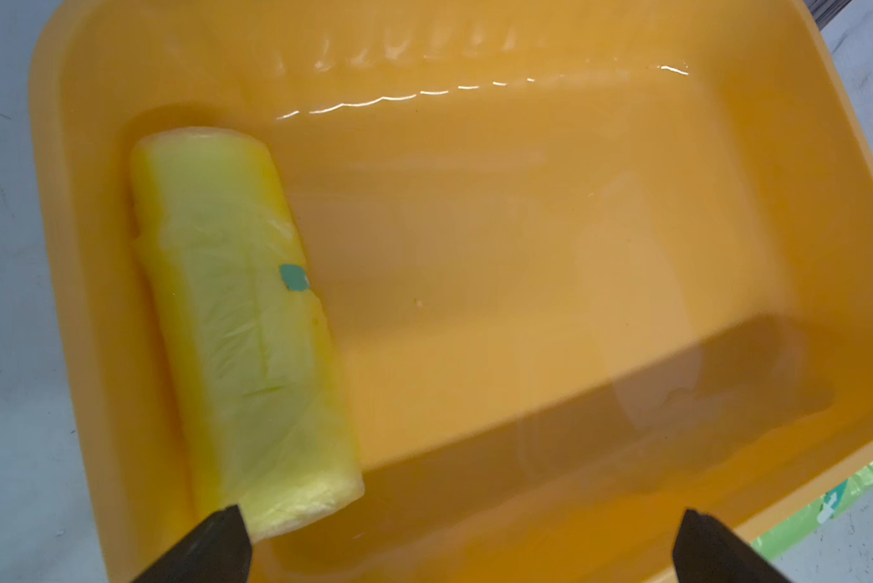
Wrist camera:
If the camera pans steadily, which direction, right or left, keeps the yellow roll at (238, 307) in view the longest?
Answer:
Left
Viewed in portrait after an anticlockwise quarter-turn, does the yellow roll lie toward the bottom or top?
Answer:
Bottom
